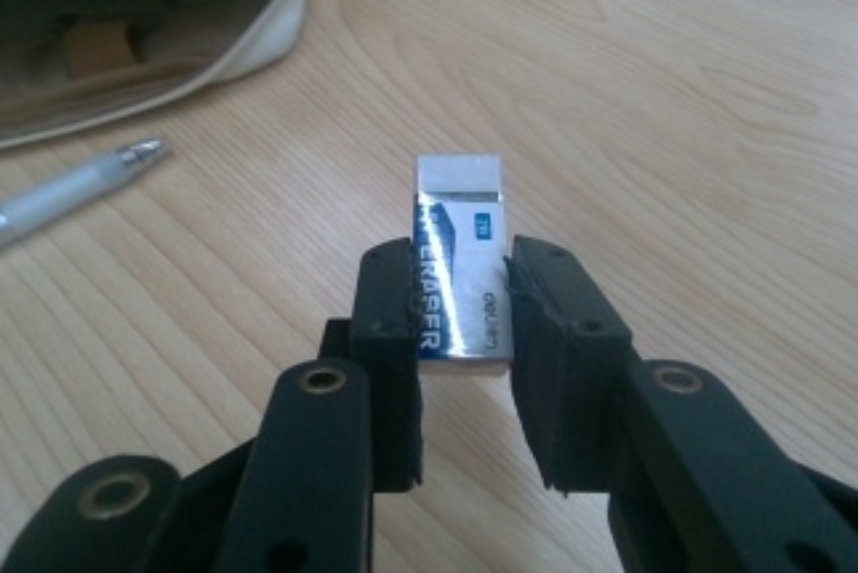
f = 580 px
To grasp the white eraser located at <462, 201>, what opening width is needed (centimeters)? Format: JSON
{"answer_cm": 1.4}
How long is the white eraser located at <462, 201> from one end to the other (centimeters)? Format: JSON
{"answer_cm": 3.5}
